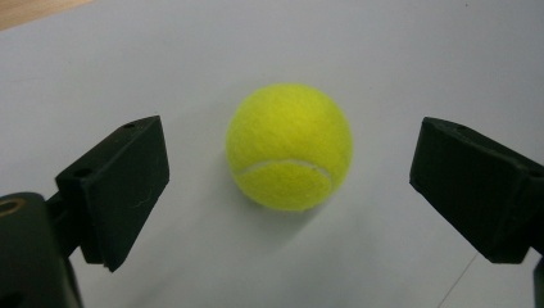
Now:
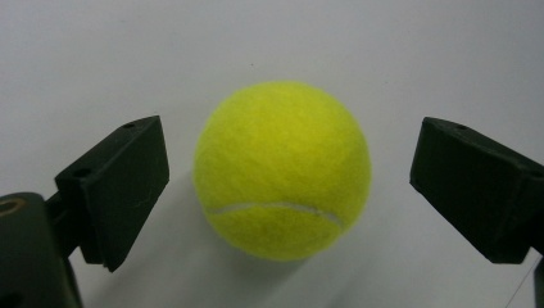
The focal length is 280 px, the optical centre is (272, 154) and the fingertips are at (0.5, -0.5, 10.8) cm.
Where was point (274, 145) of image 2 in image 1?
[285, 121]
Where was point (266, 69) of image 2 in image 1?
[273, 78]
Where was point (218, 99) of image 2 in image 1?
[237, 101]
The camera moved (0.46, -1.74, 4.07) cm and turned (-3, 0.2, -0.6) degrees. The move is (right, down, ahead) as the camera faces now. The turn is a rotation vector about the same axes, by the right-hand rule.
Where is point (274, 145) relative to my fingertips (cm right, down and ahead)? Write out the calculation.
In image 1: (285, 121)
Lens distortion: small
Without the rotation = (285, 121) rotated by (3, -0.2, 0.6) degrees = (285, 106)
Parallax in y = 106 - 145 = -39 px
Pixels from centre = 106 - 154 = -48 px
Depth = (focal length · move down - pixels from centre · move ahead) / parallax = (280 · (-1.74) - (-48) · 4.07) / (-39) = (-487.2 - (-195.36)) / (-39) = -291.84 / (-39) = 7.5 cm
Right of the camera = (x - centre x) · depth / focal length = (274 - 272) · 7.5 / 280 = 0.1 cm
Down from the camera = (y - centre y) · depth / focal length = (145 - 154) · 7.5 / 280 = -0.2 cm
From the fingertips = (right, down, depth) - fingertips = (0.1, -0.2, 7.5) - (0.5, -0.5, 10.8) = (-0.4, 0.3, -3.3) cm
Between the fingers? maybe
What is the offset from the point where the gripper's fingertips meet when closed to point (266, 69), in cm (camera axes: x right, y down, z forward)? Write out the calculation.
In image 1: (273, 78)
Lens distortion: small
Without the rotation = (273, 78) rotated by (3, -0.2, 0.6) degrees = (273, 62)
Parallax in x = 273 - 266 = 7 px, too small to triangulate
Depth by eye ≈ 15.7 cm
Right of the camera = (x - centre x) · depth / focal length = (266 - 272) · 15.7 / 280 = -0.3 cm
Down from the camera = (y - centre y) · depth / focal length = (69 - 154) · 15.7 / 280 = -4.8 cm
From the fingertips = (right, down, depth) - fingertips = (-0.3, -4.8, 15.7) - (0.5, -0.5, 10.8) = (-0.8, -4.3, 4.9) cm
Between the fingers? no
